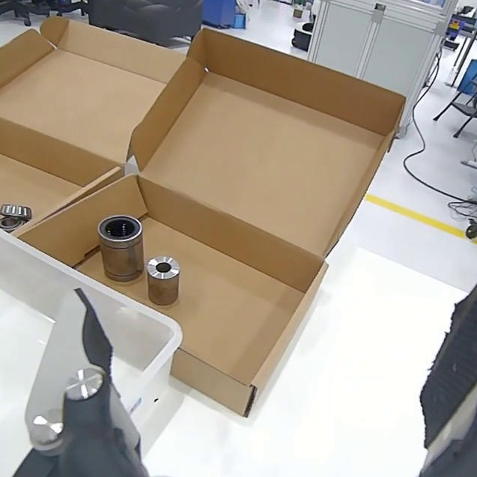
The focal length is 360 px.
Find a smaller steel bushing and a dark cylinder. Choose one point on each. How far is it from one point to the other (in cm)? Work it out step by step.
Smaller steel bushing: at (164, 280), depth ≈ 41.8 cm
Dark cylinder: at (120, 248), depth ≈ 42.4 cm
Offset across the image ≈ 6.5 cm
Depth offset = 42.4 - 41.8 = 0.6 cm
Total distance = sqrt(offset across the image^2 + depth offset^2) = sqrt(6.5^2 + 0.6^2) = 6.5 cm
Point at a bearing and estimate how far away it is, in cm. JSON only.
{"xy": [13, 214], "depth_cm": 47.3}
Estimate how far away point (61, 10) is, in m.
3.310
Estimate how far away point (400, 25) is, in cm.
230.3
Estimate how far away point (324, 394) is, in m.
0.407
